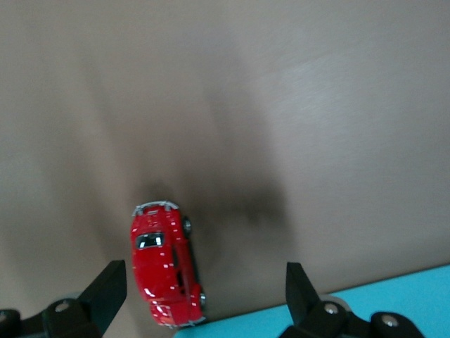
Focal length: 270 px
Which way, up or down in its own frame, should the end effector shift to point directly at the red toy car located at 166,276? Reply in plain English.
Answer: In the tool frame, pointing straight at the red toy car located at 166,276 requires the gripper to move down.
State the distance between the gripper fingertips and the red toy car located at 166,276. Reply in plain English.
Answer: The red toy car located at 166,276 is located 2.0 inches from the end effector's fingertips.
